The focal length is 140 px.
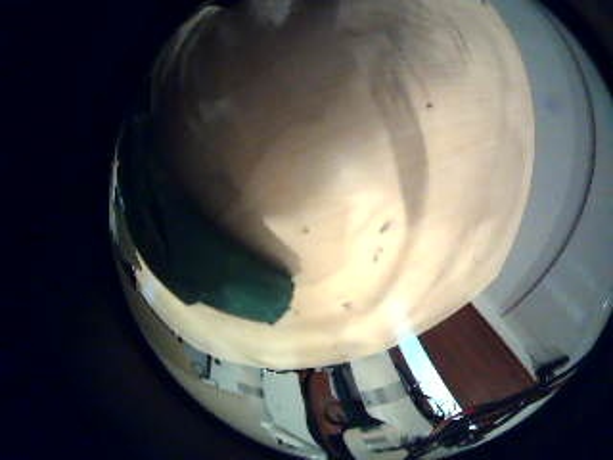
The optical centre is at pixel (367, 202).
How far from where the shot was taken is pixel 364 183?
56mm

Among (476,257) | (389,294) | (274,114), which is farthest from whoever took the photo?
(476,257)

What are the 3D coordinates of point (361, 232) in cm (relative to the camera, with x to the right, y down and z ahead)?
(-0.3, 1.4, 6.5)

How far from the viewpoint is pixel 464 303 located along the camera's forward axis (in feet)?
0.660

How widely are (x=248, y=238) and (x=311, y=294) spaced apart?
0.049m

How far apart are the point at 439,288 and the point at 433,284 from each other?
0.018m

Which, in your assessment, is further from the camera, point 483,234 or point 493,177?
point 483,234

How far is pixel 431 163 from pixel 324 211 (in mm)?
52

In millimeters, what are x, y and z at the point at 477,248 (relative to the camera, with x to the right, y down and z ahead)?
(105, 44, 113)

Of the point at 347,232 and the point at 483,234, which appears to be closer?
the point at 347,232

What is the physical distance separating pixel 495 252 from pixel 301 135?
0.228 metres

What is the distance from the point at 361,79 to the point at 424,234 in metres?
0.080

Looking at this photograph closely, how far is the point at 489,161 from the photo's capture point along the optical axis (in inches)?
2.93

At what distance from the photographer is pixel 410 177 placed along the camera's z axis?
2.41 inches

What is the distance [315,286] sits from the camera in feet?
0.232

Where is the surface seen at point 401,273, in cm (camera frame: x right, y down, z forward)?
(2.1, 4.6, 8.7)

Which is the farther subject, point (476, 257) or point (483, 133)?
point (476, 257)

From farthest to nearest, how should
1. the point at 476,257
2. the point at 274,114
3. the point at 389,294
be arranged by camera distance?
the point at 476,257 → the point at 389,294 → the point at 274,114

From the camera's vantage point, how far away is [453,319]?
882 millimetres

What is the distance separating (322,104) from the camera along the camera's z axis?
4.1 centimetres

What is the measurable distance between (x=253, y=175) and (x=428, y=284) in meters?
0.138

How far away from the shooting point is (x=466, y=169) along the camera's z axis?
0.070 metres

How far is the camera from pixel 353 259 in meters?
0.070
